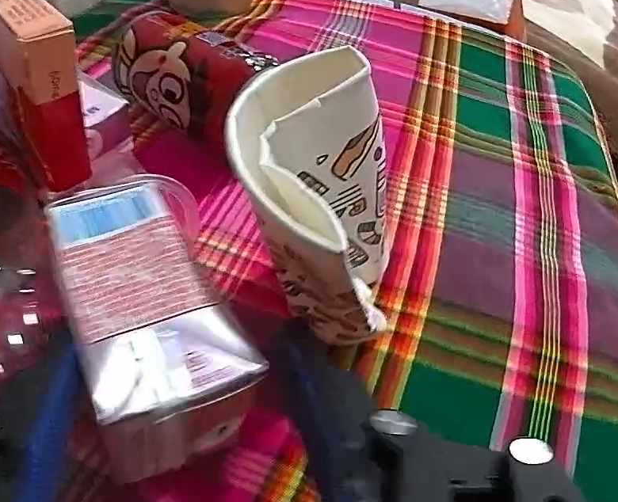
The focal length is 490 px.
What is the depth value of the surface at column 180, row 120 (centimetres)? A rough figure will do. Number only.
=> 21
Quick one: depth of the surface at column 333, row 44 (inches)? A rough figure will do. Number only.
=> 12
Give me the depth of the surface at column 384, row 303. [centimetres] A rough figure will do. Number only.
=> 18
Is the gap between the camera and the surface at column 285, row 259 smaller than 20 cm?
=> Yep.
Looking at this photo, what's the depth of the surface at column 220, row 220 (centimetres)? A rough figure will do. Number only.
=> 20
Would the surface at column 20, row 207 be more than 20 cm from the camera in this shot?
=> Nope.
